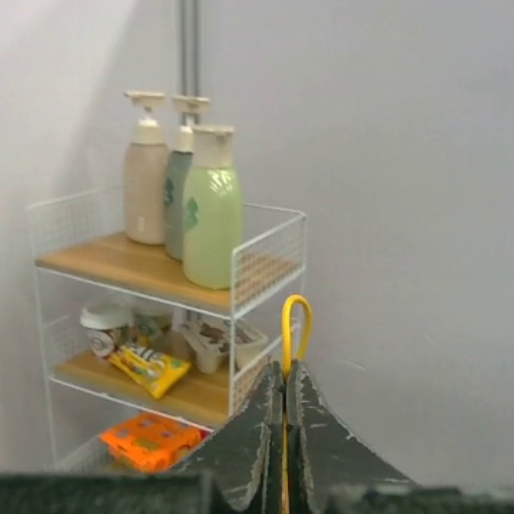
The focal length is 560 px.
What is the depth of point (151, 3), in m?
0.90
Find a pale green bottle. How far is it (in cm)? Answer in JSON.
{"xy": [214, 202], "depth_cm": 62.4}
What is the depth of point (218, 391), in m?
0.75
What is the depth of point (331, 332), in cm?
101.0
